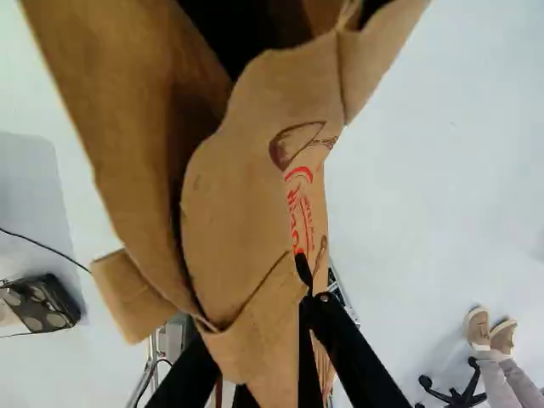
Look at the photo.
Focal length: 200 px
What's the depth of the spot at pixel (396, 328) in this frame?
1.298 m.
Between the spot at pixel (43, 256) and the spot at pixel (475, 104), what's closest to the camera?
The spot at pixel (475, 104).
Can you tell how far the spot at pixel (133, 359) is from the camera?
1.404 m.
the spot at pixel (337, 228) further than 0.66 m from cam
Yes.
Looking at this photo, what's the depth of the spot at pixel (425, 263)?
1.116 m.
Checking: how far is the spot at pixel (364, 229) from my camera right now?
1.042 m.
